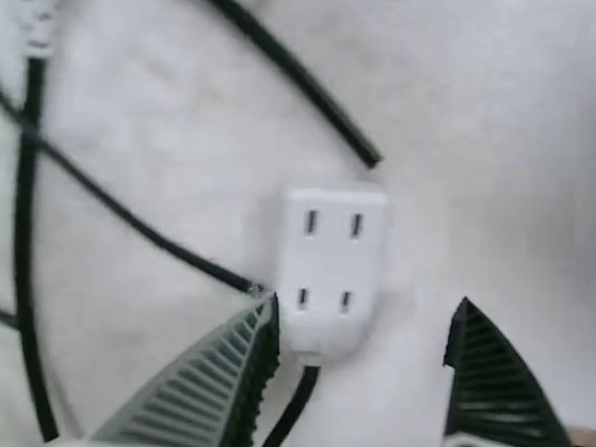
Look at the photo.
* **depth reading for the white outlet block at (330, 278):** 13.0 cm
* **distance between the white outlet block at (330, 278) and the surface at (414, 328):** 3.6 cm
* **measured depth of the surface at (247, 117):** 13.1 cm
